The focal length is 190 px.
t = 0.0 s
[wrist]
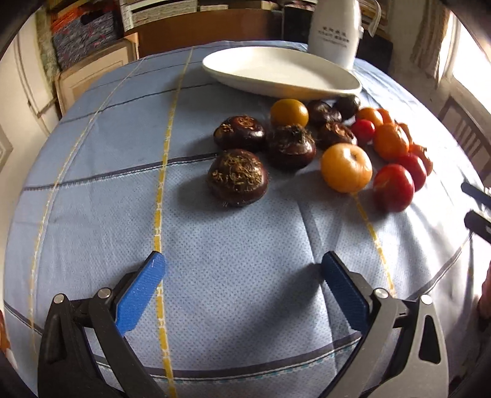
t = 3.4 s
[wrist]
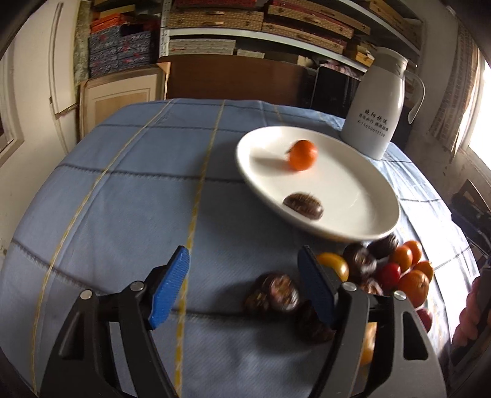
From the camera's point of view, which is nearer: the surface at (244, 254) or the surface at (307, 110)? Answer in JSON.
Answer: {"value": "surface at (244, 254)"}
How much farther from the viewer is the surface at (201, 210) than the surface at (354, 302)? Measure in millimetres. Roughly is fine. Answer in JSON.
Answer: {"value_mm": 147}
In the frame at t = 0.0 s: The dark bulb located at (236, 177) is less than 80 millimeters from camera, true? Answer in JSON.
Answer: {"value": false}
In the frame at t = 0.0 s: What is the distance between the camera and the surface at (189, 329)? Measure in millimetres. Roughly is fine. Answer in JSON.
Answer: {"value_mm": 87}
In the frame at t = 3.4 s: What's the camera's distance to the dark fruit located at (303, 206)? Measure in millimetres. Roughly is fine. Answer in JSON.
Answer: {"value_mm": 181}
